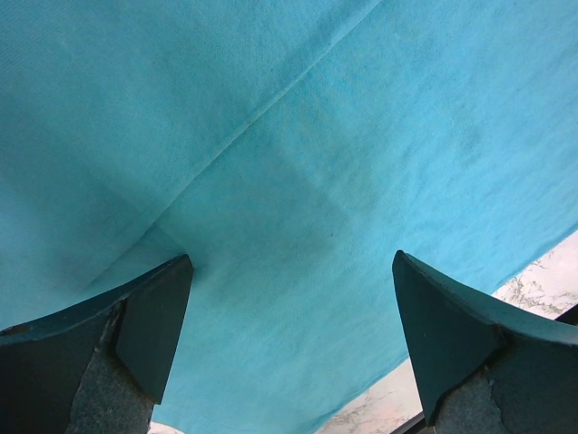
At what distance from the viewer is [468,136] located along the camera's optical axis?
161 millimetres

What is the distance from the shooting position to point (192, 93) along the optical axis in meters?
0.12

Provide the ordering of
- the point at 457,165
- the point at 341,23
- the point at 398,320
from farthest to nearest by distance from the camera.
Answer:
the point at 398,320
the point at 457,165
the point at 341,23

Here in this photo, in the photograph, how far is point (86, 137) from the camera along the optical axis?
0.369 ft

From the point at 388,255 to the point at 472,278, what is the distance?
76 millimetres

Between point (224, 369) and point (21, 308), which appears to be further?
point (224, 369)

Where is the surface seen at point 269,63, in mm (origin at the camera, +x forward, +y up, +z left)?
(117, 51, 6)

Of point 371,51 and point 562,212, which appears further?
point 562,212

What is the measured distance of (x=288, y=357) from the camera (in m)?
0.21

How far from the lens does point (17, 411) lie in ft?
0.20

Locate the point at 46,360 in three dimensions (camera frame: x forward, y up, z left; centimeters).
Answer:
(6.4, -2.6, 4.4)

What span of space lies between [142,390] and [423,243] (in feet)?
0.49

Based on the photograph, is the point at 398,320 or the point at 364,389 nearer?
the point at 398,320

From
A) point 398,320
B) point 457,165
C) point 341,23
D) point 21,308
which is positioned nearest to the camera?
point 341,23

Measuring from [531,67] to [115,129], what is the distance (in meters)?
0.17

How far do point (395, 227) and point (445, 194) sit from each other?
3.0cm

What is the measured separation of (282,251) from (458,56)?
0.356 ft

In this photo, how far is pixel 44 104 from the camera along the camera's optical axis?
0.343 feet

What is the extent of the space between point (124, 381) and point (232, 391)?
133mm

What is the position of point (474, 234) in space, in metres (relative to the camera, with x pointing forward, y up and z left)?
(0.201, -0.010, -0.106)

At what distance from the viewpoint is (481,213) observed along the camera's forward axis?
19.3 centimetres

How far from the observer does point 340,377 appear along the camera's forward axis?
23.9 centimetres

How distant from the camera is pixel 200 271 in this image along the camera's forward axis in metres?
0.15
